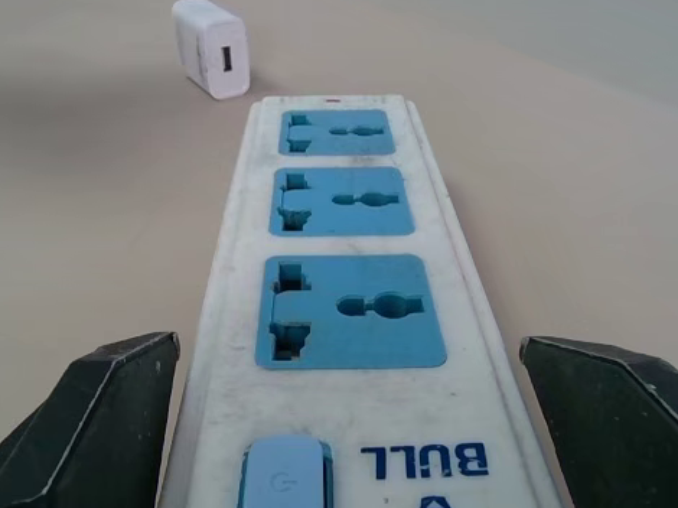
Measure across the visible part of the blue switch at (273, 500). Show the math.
True size: about 1.1 cm
Opposite edges: (241, 500), (325, 500)
Size in pixels = 325 - 241 = 84 px
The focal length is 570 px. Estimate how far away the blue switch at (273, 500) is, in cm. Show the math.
Depth = focal length * true size / size in pixels = 570 * 1.1 / 84 = 7.5 cm
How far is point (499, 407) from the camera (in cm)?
8.6
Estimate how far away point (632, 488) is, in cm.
7.2
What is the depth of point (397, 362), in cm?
9.4
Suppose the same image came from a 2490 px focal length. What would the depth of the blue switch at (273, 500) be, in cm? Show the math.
Depth = focal length * true size / size in pixels = 2490 * 1.1 / 84 = 32.6 cm
